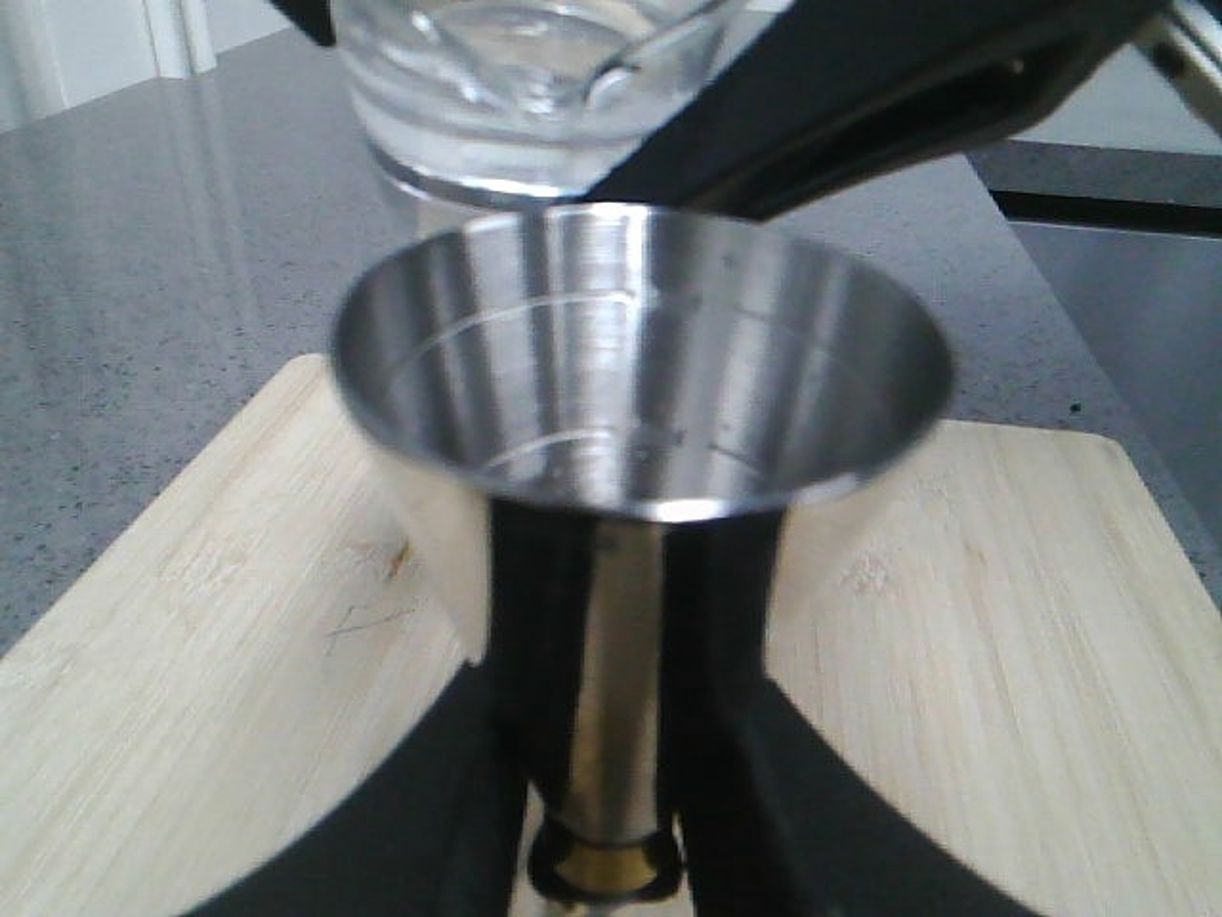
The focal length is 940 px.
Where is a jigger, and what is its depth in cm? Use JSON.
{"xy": [634, 411], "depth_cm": 10.1}
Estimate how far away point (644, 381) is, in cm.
9.9
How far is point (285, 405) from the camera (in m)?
0.299
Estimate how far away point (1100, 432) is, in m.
0.343
